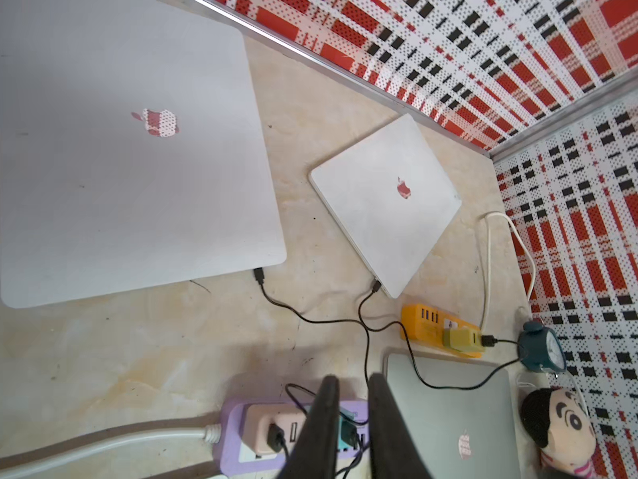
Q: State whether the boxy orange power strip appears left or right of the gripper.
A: right
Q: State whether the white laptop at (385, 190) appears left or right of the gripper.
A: right
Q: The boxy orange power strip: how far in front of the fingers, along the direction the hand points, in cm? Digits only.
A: 23.6
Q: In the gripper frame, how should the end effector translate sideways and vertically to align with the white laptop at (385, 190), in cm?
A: 5.8 right, 5.0 down
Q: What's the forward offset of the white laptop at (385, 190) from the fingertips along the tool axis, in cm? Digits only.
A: 36.7
